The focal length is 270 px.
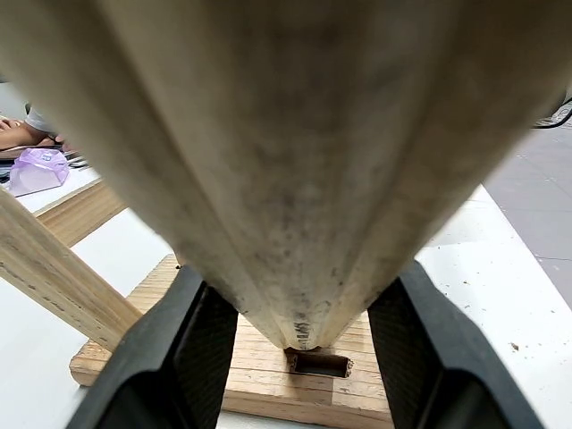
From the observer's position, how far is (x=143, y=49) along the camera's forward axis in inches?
1.09

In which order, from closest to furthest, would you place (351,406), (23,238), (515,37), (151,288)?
(515,37)
(23,238)
(351,406)
(151,288)

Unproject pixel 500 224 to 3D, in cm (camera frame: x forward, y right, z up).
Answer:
(33.6, 25.7, 0.8)

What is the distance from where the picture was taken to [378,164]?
3.7 centimetres

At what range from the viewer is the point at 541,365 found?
0.647 feet

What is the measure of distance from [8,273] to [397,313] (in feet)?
0.502

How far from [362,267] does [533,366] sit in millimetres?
233

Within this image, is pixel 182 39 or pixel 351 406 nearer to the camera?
pixel 182 39

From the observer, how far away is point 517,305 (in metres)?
0.243

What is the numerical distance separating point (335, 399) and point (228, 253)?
0.485 feet

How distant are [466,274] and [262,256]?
0.933 ft

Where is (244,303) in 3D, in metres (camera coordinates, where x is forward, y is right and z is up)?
(0.074, -0.013, -0.020)

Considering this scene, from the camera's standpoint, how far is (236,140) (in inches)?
1.33

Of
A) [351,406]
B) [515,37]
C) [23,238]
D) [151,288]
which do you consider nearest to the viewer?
[515,37]

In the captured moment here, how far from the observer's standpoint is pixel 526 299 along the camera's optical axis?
0.810 ft

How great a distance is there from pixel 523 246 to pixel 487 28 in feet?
1.205

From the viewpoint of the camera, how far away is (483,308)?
0.787ft

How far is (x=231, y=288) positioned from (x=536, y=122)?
63mm

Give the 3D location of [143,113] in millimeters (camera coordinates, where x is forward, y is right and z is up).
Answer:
(32, -18, 14)

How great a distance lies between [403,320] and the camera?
6.4 centimetres

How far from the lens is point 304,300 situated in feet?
0.223

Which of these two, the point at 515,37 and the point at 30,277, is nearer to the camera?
the point at 515,37
